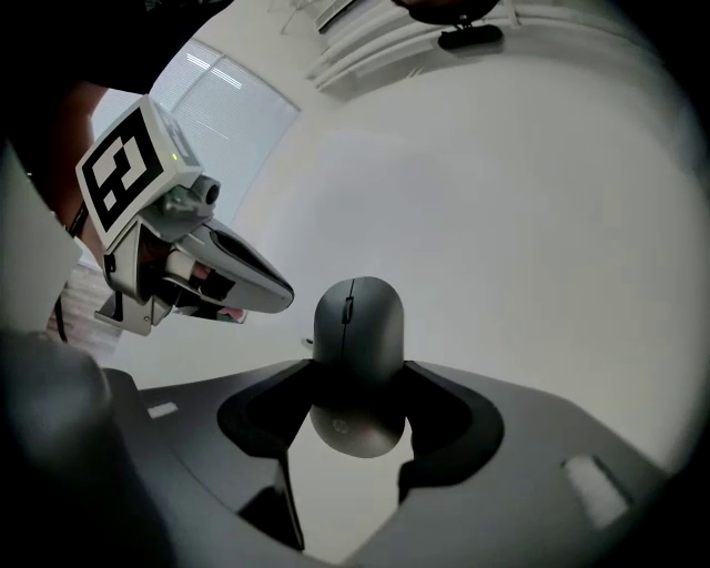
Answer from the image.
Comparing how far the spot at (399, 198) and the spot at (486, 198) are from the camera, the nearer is the spot at (486, 198).
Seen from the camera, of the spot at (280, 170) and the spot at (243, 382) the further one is the spot at (280, 170).
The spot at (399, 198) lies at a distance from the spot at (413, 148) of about 30 cm.
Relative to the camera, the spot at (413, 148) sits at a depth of 63 cm.
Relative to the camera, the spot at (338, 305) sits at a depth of 10 cm.
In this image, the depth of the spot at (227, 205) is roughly 149 cm.
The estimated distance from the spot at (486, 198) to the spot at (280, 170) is 200 cm.
